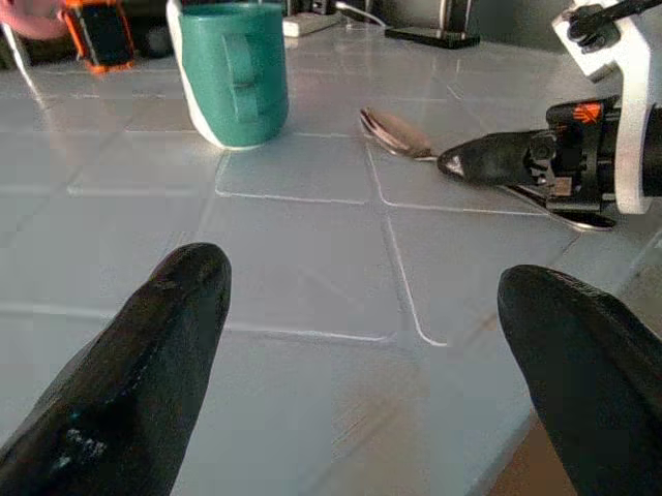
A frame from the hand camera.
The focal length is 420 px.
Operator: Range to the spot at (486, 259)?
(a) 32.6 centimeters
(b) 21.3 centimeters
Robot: (b)
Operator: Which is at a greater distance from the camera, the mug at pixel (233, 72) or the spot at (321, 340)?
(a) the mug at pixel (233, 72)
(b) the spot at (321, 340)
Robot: (a)
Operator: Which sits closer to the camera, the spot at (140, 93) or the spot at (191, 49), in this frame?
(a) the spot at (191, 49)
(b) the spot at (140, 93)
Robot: (a)
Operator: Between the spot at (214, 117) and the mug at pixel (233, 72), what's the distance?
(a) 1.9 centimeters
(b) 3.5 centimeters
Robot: (b)
